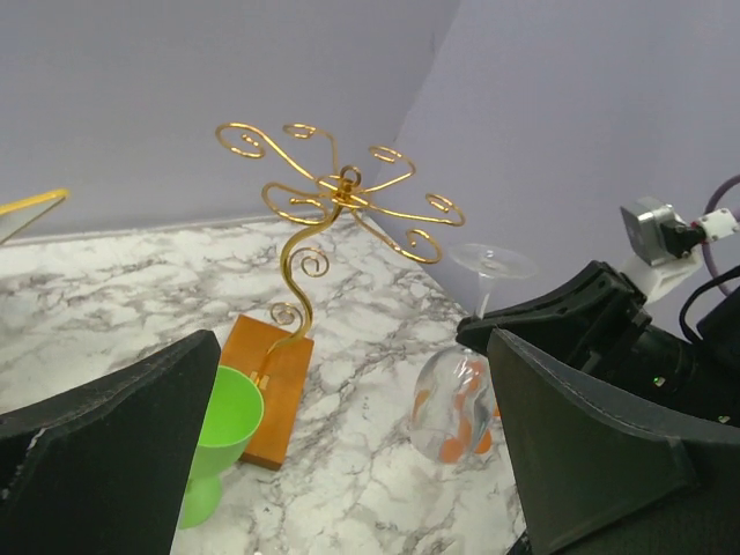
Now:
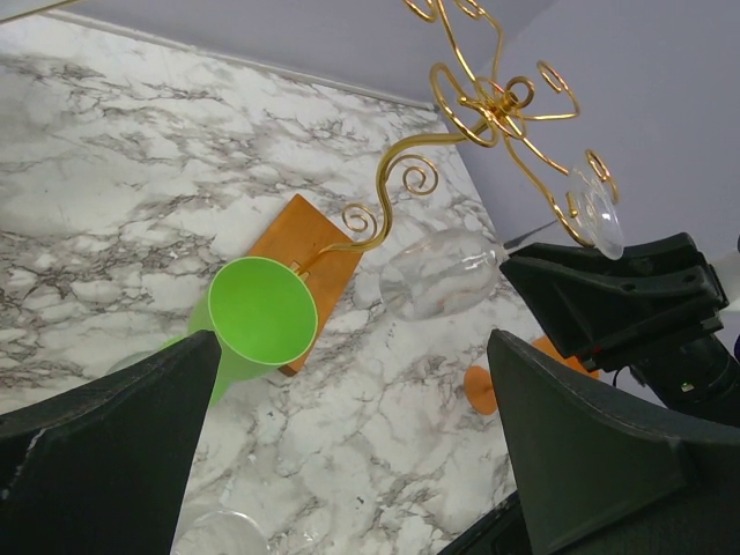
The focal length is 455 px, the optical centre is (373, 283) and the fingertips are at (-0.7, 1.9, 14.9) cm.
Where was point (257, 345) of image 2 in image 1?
[225, 432]
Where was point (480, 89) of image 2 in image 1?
[323, 185]
